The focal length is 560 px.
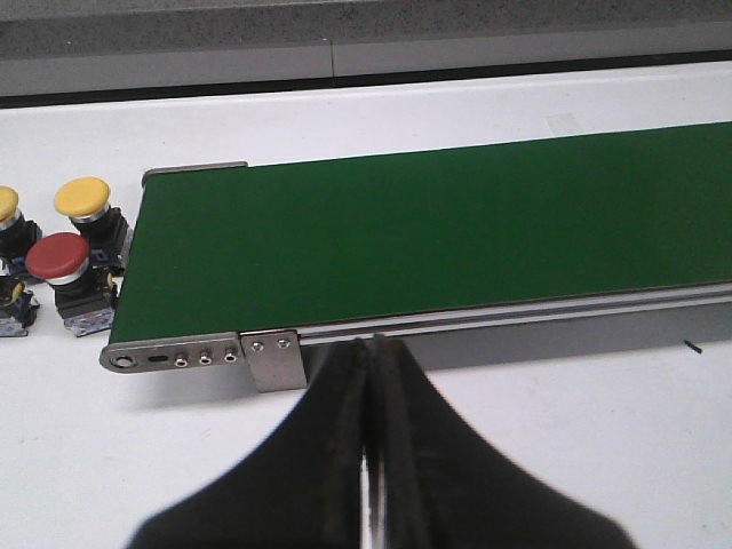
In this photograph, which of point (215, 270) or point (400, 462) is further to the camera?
point (215, 270)

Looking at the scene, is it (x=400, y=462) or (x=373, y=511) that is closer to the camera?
(x=400, y=462)

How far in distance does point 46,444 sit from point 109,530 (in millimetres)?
76

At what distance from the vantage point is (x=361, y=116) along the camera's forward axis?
58.5cm

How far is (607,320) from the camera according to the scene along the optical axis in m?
0.415

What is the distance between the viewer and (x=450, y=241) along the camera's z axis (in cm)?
37.4

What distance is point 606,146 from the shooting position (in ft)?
1.428

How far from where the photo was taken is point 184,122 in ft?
1.910

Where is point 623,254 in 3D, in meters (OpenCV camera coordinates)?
(0.165, 0.003, 0.363)

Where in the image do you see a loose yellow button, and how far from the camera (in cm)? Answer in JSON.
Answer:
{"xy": [85, 207], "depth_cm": 39.7}

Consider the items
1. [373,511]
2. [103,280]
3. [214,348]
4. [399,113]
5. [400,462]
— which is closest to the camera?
[400,462]

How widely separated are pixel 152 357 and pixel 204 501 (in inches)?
11.53

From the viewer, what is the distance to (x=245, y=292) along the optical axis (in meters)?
0.351

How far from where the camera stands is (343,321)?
0.337 metres

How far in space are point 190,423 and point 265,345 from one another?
84 millimetres

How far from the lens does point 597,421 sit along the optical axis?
0.365 m

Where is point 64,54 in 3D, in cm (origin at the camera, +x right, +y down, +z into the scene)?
(-30.4, -19.6, 56.8)

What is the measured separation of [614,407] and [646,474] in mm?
43

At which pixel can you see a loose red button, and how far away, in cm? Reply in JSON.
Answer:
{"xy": [61, 269], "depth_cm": 36.1}
